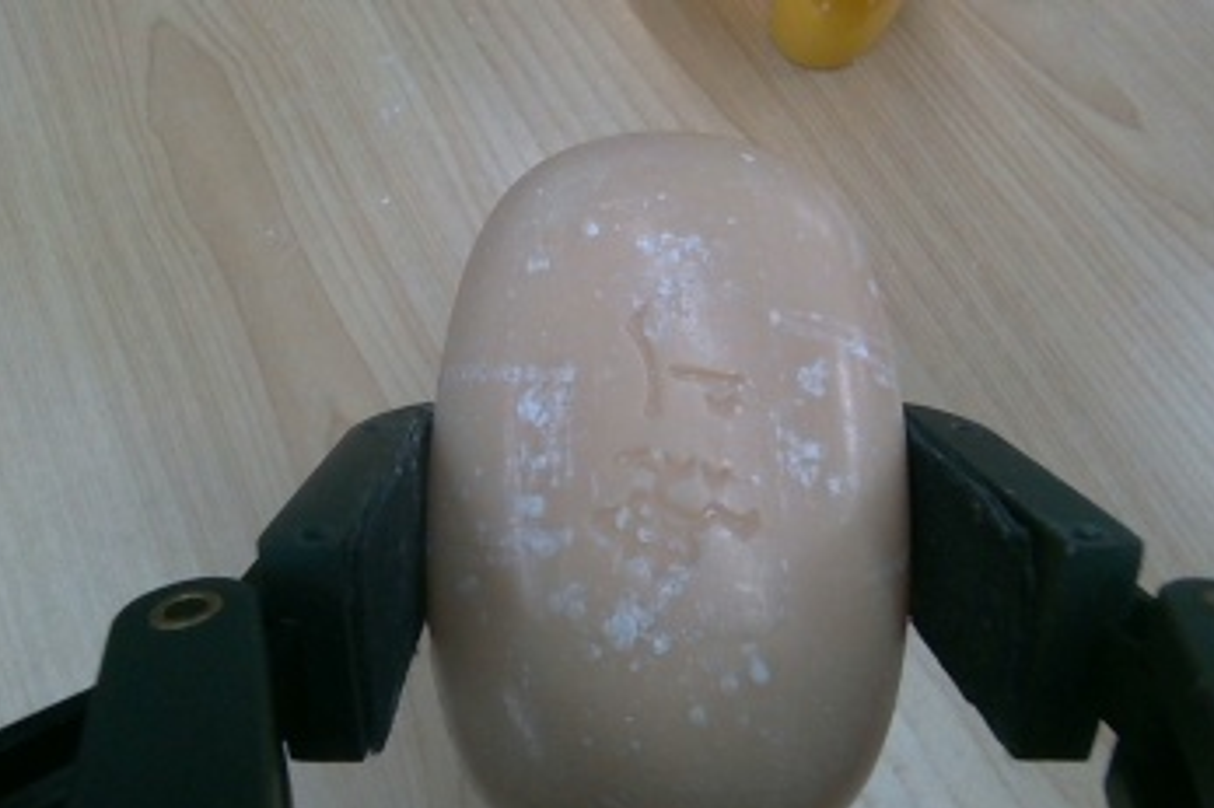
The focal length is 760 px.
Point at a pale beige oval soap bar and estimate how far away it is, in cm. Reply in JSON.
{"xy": [666, 585], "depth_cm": 7.4}
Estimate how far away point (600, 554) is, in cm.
7.5
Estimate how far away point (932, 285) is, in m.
0.19
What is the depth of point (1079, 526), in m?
0.07
